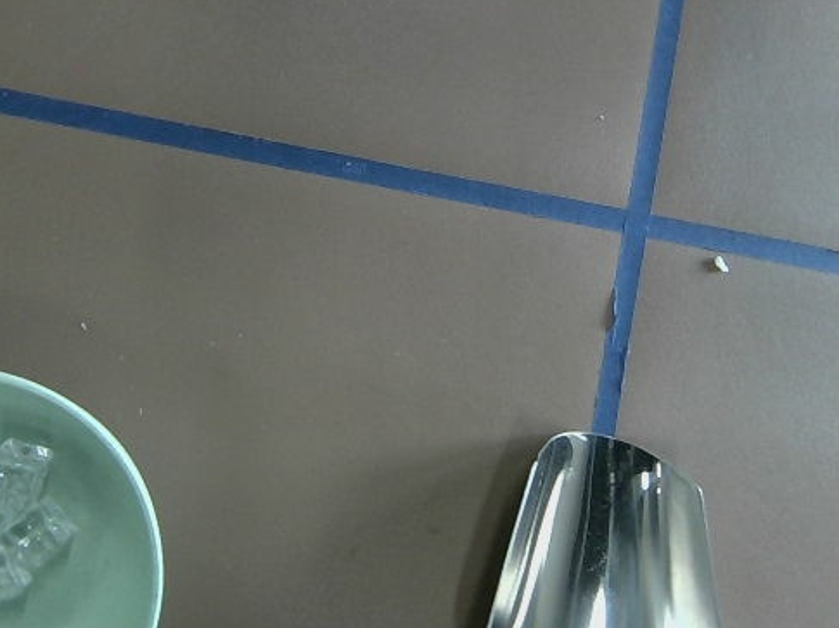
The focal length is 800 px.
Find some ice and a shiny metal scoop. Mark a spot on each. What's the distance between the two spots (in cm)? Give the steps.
Ice: at (35, 538), depth ≈ 30.0 cm
Shiny metal scoop: at (604, 613), depth ≈ 30.3 cm
Difference across the image ≈ 21.6 cm
Depth difference = 30.3 − 30.0 = 0.3 cm
Total distance = √(difference across the image² + depth difference²) = √(21.6² + 0.3²) = 21.6 cm
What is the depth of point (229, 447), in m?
0.315
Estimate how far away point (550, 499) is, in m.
0.309
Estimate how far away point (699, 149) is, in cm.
34.0
